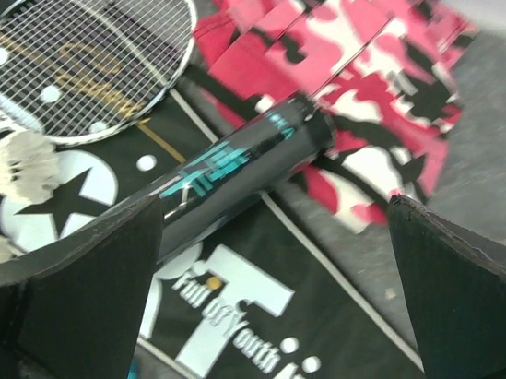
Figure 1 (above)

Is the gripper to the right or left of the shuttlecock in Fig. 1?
right

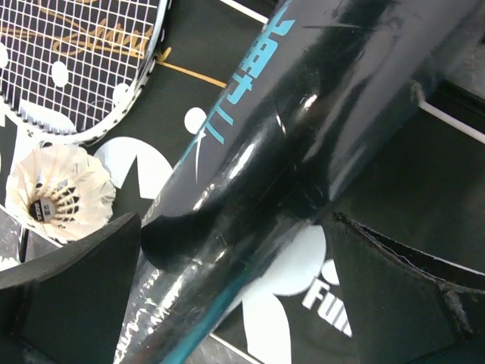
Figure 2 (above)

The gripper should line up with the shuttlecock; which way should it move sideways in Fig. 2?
left

